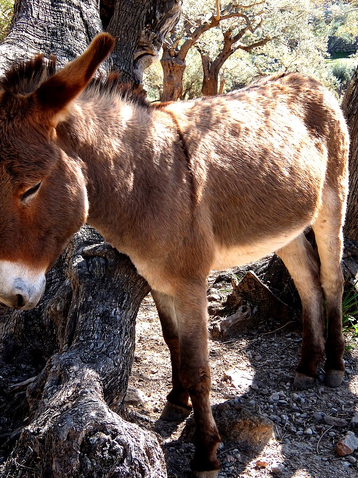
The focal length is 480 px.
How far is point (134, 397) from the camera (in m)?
3.10
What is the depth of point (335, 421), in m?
2.95
